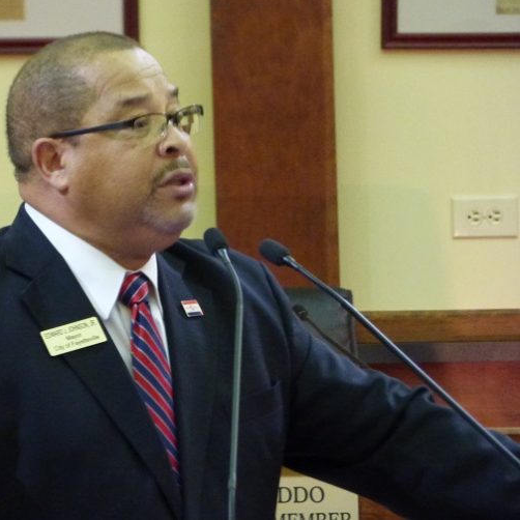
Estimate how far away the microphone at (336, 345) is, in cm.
622.9
